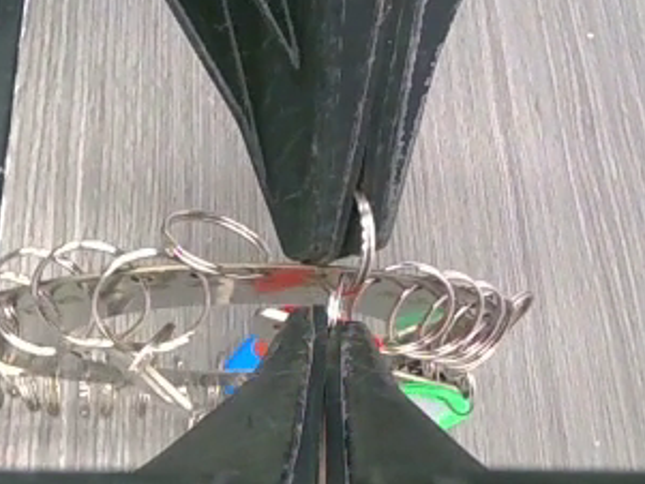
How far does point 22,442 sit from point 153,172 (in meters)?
0.12

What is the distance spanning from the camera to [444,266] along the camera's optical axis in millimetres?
372

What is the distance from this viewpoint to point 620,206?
0.41 m

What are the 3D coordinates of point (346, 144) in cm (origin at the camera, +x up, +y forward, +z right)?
(1.6, 14.0, 0.4)

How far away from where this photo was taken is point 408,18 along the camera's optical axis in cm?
13.3

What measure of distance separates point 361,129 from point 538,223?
27.0cm

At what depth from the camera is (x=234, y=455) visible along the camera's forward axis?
0.09m

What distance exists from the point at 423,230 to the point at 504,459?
0.10m

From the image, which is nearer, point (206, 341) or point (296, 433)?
point (296, 433)

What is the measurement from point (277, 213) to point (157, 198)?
201 mm

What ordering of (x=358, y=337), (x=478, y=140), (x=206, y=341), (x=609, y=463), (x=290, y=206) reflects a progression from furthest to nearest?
1. (x=478, y=140)
2. (x=609, y=463)
3. (x=206, y=341)
4. (x=290, y=206)
5. (x=358, y=337)

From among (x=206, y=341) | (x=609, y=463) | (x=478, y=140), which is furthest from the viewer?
(x=478, y=140)

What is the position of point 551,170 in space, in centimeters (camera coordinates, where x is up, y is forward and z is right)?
(3.5, 40.6, 11.2)

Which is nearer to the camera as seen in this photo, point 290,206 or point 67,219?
point 290,206

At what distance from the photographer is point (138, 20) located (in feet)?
1.24

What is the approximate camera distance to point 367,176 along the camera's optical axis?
0.486 ft

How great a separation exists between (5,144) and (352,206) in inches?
9.29

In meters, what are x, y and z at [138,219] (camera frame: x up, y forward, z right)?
(0.009, 0.344, -0.075)

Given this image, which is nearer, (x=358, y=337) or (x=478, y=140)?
(x=358, y=337)

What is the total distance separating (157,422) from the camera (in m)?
0.32

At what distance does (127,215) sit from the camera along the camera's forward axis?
0.34 meters

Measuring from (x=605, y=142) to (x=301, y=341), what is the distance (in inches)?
13.14

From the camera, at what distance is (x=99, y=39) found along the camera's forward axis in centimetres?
37.1
